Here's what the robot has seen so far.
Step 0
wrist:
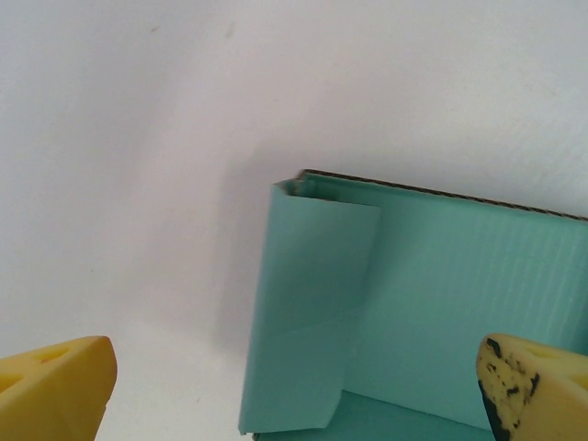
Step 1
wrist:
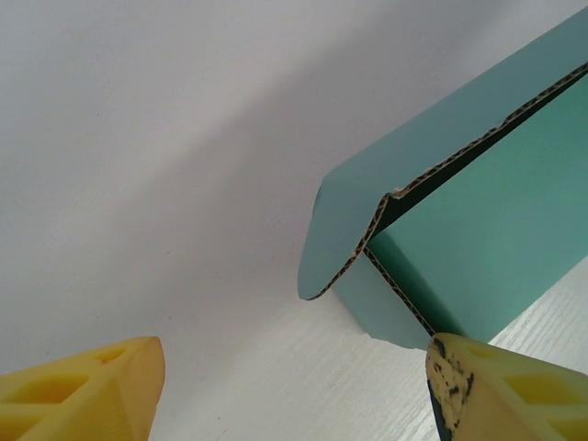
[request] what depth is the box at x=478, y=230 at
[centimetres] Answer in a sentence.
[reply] It's 9.3cm away.
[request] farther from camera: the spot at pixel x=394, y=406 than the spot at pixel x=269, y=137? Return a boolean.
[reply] false
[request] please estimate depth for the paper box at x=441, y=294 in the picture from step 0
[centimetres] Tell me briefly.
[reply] About 15.6cm from the camera.
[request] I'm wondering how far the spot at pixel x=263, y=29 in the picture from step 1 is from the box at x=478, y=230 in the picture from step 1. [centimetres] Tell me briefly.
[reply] Looks like 19.2cm.
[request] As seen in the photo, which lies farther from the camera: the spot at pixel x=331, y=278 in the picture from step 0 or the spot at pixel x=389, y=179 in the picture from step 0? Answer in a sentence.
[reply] The spot at pixel x=389, y=179 in the picture from step 0 is deeper.
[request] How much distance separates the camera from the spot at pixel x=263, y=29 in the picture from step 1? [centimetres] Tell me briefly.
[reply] About 22.5cm.
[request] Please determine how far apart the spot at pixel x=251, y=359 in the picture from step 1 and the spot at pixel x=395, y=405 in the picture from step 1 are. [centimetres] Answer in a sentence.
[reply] It comes to 7.8cm.
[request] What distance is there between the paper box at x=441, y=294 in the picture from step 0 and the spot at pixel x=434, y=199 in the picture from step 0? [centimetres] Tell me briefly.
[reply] Estimated: 4.2cm.
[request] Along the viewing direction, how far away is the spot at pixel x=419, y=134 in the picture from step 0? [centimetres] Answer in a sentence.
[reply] It's roughly 14.9cm from the lens.
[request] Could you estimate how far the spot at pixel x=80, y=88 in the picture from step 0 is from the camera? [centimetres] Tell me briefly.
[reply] Roughly 18.4cm.
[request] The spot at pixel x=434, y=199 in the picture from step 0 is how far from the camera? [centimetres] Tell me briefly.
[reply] 15.0cm from the camera.
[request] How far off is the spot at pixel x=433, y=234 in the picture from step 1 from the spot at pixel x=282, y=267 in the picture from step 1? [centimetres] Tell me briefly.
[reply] ~11.4cm
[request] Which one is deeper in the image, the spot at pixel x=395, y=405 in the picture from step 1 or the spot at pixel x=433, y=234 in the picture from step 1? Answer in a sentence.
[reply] The more distant is the spot at pixel x=395, y=405 in the picture from step 1.
